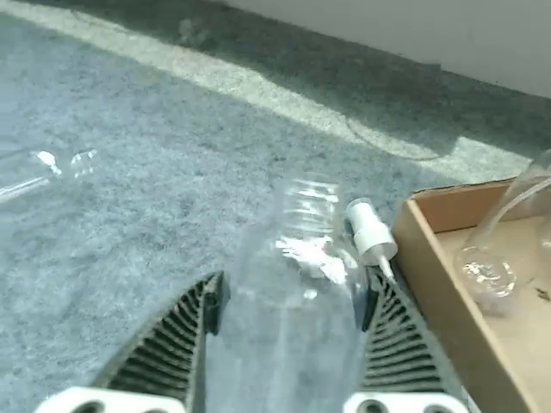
The point at (x=519, y=188) appears at a camera distance of 193 millimeters.
The point at (x=126, y=324) appears at a camera distance of 203 millimeters.
The segment joining the point at (x=126, y=324) and the point at (x=519, y=188) has a length of 211 millimeters.
From the lens, the point at (x=435, y=311) is about 208 millimeters away.
